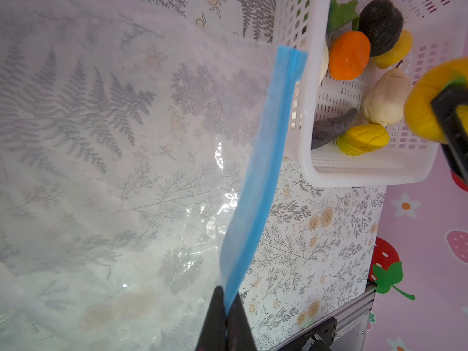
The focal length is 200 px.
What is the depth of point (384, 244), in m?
0.573
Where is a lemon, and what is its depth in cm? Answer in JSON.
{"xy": [362, 139], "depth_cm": 32.4}
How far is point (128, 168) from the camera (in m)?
0.204
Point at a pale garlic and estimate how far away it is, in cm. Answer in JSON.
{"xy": [385, 97], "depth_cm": 33.1}
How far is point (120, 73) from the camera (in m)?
0.185
